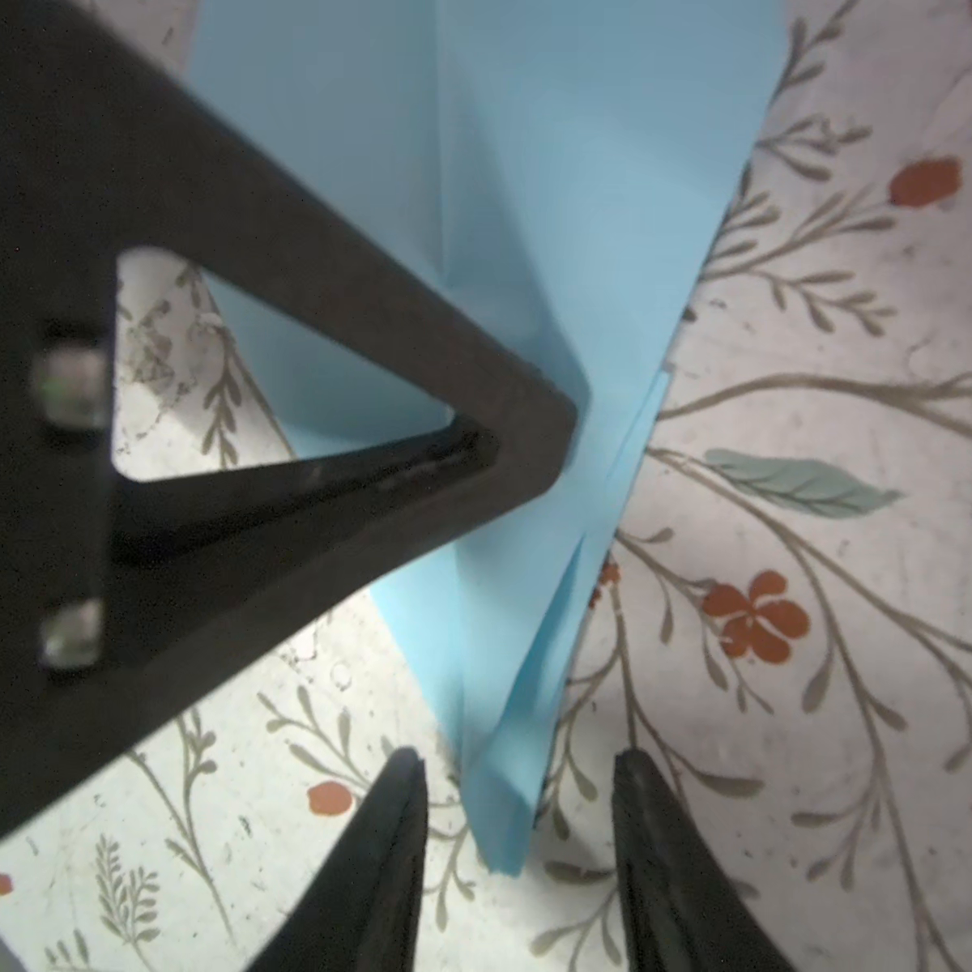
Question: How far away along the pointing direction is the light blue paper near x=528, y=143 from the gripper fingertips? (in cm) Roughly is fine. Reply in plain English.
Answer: Approximately 5cm.

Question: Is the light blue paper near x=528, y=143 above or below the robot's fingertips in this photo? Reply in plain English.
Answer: The light blue paper near x=528, y=143 appears above the robot's fingertips in the photo.

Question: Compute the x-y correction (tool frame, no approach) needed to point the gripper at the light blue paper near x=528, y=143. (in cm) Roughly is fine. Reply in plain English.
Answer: Needs 0cm to the right and 9cm up to point at the light blue paper near x=528, y=143.

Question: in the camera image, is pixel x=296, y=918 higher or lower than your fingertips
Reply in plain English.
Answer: Pixel x=296, y=918 is lower in the camera image.

